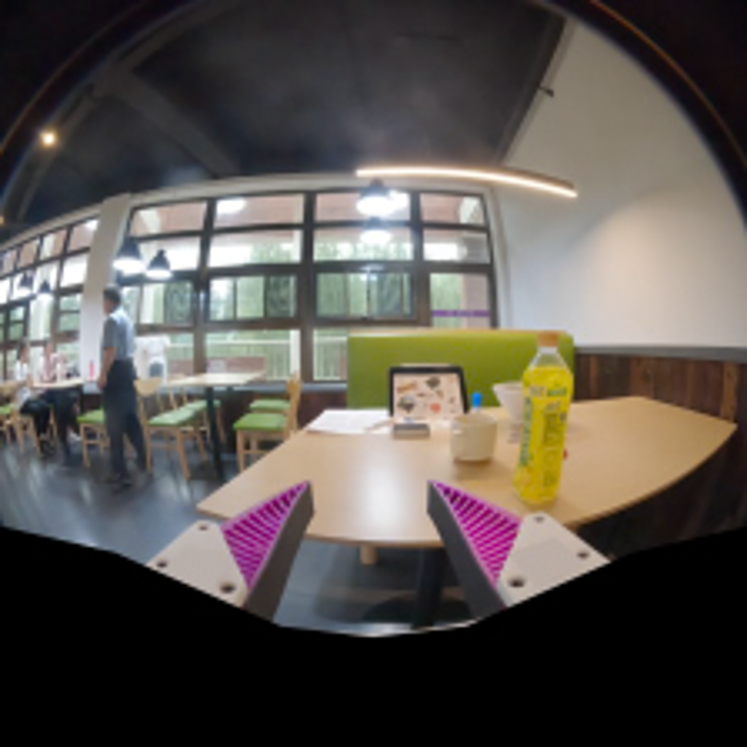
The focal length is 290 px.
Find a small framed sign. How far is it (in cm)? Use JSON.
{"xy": [428, 395], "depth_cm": 90.2}
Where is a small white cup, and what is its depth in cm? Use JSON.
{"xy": [475, 435], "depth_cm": 46.4}
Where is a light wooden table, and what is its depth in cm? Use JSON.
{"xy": [368, 485], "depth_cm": 40.6}
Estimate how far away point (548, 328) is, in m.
2.127
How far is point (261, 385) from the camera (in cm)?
310.6
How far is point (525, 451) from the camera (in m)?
0.324
